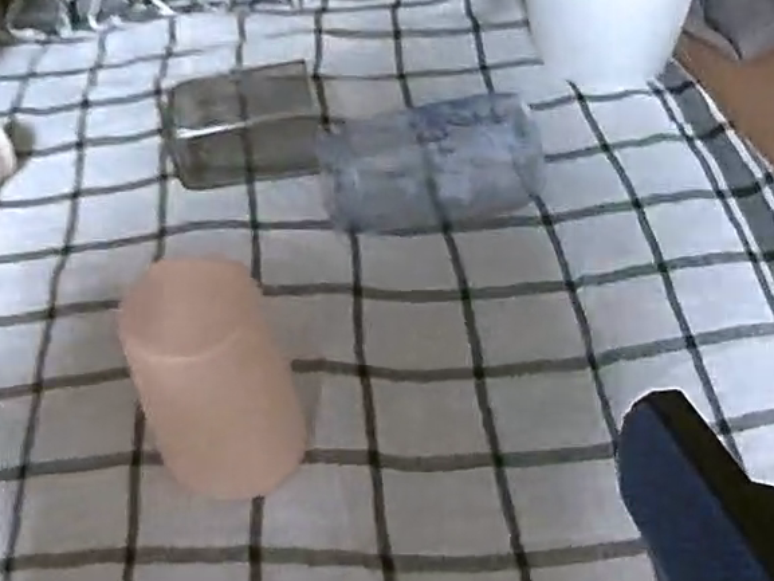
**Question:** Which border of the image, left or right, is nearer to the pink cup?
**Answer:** Left

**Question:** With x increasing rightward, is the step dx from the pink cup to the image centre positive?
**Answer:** Yes

